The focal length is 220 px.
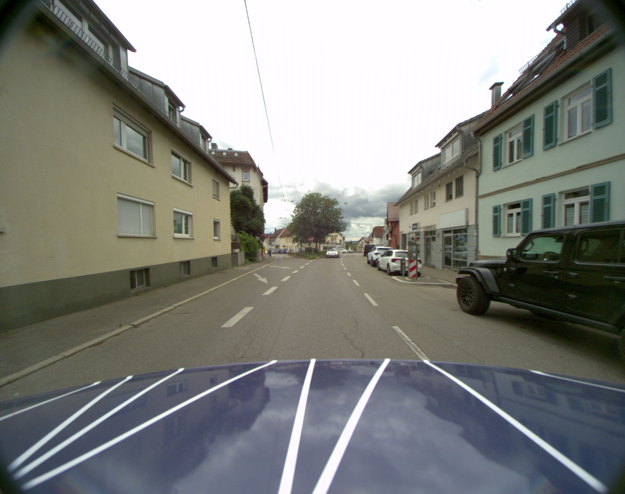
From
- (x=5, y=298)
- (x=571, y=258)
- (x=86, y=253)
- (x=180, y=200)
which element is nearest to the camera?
(x=571, y=258)

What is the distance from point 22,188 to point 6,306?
248cm

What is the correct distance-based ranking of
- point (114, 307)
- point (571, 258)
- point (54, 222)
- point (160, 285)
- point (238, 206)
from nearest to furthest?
point (571, 258) < point (54, 222) < point (114, 307) < point (160, 285) < point (238, 206)

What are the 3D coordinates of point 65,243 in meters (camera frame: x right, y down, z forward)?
(-6.28, -0.16, 5.56)

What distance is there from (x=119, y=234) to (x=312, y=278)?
7850 mm

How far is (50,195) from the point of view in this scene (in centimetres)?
520

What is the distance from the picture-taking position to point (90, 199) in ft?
20.4

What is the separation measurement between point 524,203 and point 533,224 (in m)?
0.89

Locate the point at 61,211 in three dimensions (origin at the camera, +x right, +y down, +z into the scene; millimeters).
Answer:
(-6270, -935, 5454)

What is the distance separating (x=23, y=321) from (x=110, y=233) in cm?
295

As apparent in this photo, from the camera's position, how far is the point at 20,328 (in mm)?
4621

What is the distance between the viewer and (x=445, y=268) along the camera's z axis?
1456 cm

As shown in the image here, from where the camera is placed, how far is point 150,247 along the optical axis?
8569 mm

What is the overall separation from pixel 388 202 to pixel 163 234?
1452 inches

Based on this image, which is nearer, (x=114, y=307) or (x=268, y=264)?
(x=114, y=307)

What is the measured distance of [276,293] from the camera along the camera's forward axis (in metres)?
8.29

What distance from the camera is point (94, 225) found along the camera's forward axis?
6.33 m

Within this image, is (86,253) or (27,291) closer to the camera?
(27,291)

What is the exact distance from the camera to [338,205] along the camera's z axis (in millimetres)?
37663

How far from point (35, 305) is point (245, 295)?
497 cm

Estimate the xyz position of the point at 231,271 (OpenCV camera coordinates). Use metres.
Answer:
(-6.07, 1.64, 16.29)

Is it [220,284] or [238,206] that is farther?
[238,206]

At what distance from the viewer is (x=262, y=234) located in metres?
28.1
